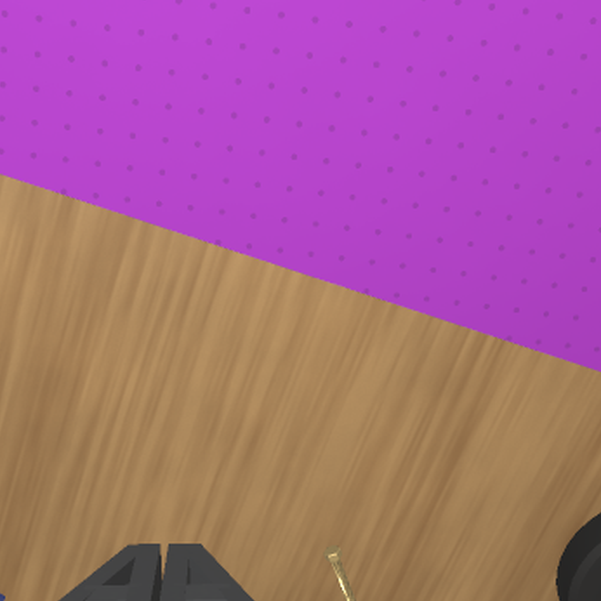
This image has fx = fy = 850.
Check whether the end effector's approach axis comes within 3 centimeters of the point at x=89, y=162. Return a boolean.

false

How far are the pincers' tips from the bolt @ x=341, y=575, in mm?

around 331 millimeters

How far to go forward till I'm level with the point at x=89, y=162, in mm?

around 267 millimeters

